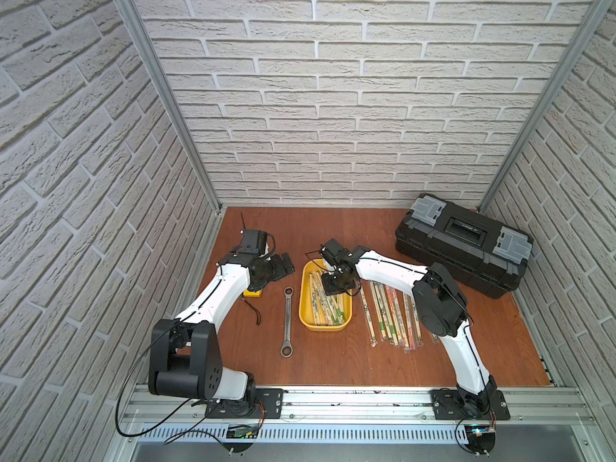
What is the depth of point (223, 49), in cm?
79.7
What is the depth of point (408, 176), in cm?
115.7
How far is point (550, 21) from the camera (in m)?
0.743
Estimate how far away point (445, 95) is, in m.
0.904
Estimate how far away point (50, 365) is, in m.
0.542
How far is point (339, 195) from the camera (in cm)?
123.3
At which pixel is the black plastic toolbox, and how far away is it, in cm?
(492, 257), 86.0 cm
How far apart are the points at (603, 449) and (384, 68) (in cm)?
118.0
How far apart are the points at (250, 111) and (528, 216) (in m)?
1.027
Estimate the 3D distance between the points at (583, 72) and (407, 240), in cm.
66.9
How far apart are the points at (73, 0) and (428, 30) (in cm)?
81.7
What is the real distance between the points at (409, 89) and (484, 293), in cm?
72.8
